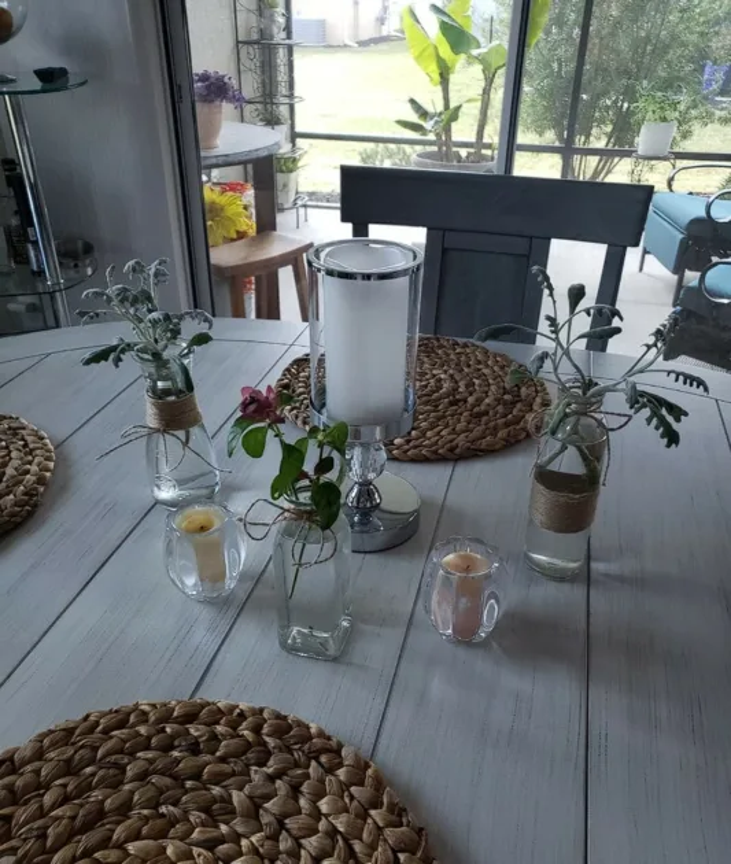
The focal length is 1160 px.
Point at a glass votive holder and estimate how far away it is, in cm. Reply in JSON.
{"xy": [462, 589], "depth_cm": 114.2}
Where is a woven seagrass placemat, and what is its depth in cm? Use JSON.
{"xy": [447, 402], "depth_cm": 156.1}
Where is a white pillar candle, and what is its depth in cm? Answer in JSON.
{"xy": [365, 336], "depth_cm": 119.1}
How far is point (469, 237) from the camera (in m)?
1.92
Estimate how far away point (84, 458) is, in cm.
144.6
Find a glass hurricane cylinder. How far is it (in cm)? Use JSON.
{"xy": [368, 370], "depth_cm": 120.7}
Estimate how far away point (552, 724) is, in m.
1.07
